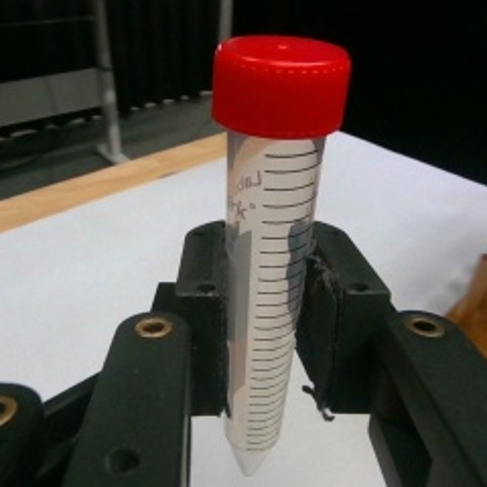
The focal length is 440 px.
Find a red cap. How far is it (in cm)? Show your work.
Position in the image: (279, 76)
Opposite edges: (214, 88), (345, 88)
Span in the image = 345 - 214 = 131 px
Physical span ≈ 1.9 cm
Depth = focal length × physical span / span in the image = 440 × 1.9 / 131 = 6.4 cm
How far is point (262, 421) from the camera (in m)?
0.096
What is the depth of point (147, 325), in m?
0.072
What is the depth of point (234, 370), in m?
0.091
